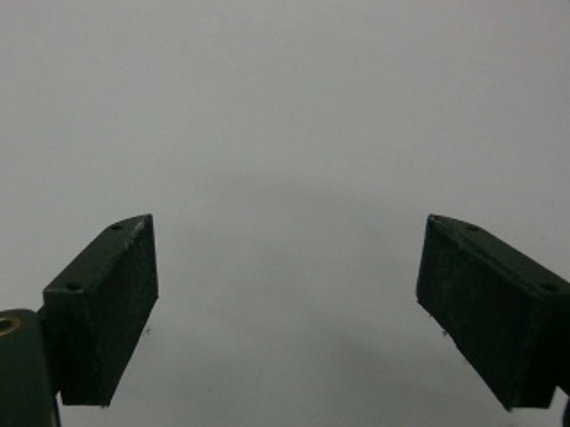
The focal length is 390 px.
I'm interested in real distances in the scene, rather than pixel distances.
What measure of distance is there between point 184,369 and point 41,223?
0.081 m

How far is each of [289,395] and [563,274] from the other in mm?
111

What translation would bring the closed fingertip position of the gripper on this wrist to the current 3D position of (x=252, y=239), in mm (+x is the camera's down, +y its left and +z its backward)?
(3, 12, -33)

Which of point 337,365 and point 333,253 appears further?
point 333,253

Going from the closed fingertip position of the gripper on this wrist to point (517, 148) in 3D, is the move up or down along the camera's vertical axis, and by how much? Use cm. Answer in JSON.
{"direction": "up", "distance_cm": 3.8}

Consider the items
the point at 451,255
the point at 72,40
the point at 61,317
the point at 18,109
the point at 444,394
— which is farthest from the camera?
the point at 72,40

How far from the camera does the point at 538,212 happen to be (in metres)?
0.169

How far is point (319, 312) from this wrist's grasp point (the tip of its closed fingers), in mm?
34

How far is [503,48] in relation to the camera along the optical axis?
10.17 inches

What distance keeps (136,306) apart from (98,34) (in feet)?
0.716

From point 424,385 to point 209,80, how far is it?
175mm

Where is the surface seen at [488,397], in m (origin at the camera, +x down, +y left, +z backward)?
(0.054, -0.060, -0.119)

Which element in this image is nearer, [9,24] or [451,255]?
[451,255]

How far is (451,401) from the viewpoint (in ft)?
0.383

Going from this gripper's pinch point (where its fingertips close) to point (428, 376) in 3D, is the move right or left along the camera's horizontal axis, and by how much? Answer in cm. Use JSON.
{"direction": "right", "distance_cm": 4.3}

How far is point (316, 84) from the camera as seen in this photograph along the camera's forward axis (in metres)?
0.216

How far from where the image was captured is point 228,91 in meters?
0.204

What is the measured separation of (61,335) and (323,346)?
0.081 m

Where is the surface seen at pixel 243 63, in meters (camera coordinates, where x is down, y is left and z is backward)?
(-0.087, 0.025, -0.223)

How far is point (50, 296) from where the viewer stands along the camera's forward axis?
6.1cm

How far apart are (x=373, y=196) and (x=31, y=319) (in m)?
0.134

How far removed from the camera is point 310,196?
163 mm

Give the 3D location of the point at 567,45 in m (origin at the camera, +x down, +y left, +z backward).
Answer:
(-0.110, -0.183, -0.267)

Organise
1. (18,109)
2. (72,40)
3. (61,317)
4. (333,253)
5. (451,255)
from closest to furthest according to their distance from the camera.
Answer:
(61,317), (451,255), (333,253), (18,109), (72,40)

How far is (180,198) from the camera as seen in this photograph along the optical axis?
0.509 feet

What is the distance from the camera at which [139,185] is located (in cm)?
15.8
